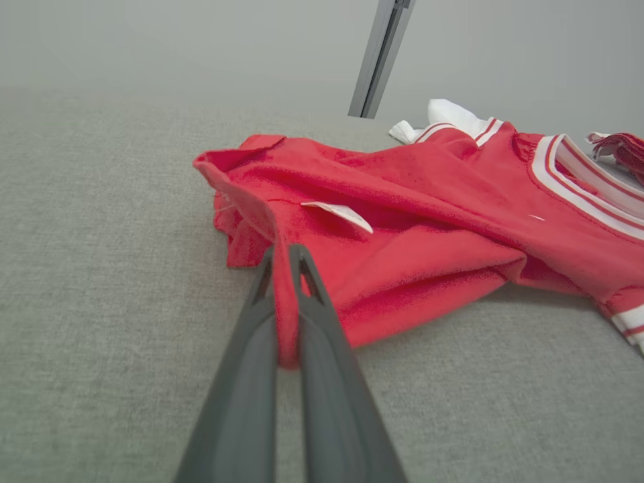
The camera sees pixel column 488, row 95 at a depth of 758 mm.
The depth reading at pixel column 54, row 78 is 586 mm.
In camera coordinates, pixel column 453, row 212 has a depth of 177 mm.
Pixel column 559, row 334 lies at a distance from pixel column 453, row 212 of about 104 mm.
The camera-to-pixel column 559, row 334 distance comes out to 203 mm.
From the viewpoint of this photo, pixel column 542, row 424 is 163 mm away.
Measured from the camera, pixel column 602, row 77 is 762 mm away.
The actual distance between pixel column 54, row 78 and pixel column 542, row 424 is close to 865 mm.
